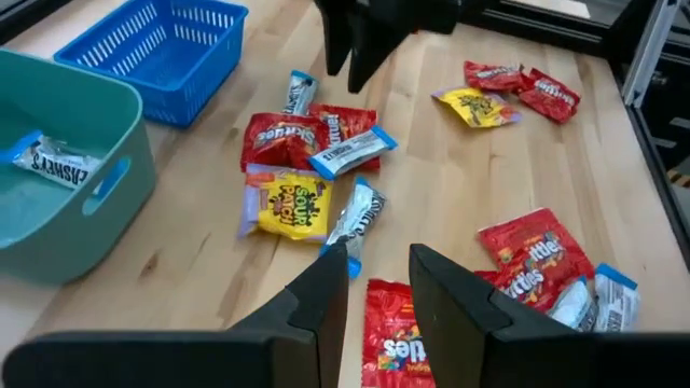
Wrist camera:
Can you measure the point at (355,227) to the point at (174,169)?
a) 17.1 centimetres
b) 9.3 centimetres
a)
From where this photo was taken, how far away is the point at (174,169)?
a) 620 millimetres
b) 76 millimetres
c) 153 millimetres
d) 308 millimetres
d)
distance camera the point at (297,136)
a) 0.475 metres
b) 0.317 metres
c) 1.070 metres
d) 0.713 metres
b)
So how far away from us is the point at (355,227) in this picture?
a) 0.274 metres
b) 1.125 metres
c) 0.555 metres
a)
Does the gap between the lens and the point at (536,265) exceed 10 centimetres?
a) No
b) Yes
b)
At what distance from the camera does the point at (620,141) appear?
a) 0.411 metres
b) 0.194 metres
a)
